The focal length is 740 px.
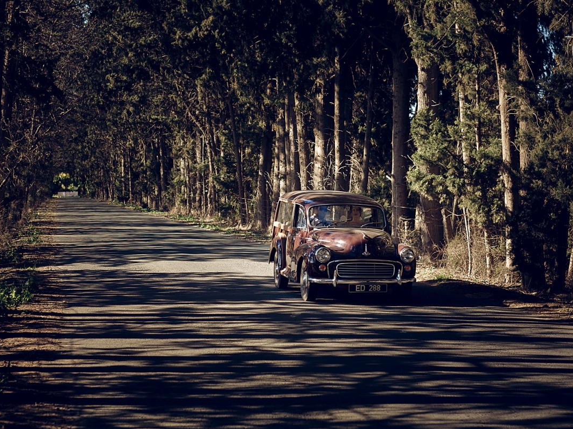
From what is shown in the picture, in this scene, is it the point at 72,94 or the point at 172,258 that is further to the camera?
the point at 72,94

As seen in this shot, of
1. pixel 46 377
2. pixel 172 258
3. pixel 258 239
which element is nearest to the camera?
pixel 46 377

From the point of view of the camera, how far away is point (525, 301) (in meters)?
14.5

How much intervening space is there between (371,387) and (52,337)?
5015 millimetres

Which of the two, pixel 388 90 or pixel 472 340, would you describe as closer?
pixel 472 340

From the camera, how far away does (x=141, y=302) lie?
13.8 meters

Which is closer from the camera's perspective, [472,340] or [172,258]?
[472,340]

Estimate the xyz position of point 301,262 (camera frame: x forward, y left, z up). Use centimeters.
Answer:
(1427, -29, -91)

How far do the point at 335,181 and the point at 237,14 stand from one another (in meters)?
7.55

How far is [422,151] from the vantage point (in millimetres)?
18643

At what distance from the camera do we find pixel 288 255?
1523 centimetres

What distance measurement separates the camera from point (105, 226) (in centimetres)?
4304

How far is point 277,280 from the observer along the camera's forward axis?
16.1 meters

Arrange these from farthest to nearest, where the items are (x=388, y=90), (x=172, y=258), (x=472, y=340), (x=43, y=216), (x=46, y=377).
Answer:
1. (x=43, y=216)
2. (x=388, y=90)
3. (x=172, y=258)
4. (x=472, y=340)
5. (x=46, y=377)

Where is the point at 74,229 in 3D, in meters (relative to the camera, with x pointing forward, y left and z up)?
(40.01, 11.38, -0.81)

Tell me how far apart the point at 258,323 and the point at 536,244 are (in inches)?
273

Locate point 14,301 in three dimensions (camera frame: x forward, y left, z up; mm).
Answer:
(13277, 4844, -1554)

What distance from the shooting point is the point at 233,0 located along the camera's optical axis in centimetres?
2702

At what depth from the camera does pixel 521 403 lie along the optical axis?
23.0 ft

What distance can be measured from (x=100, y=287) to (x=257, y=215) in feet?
81.9

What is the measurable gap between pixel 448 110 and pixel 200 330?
15.6 m

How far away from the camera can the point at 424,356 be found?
9.16 m

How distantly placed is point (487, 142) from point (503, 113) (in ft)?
8.37
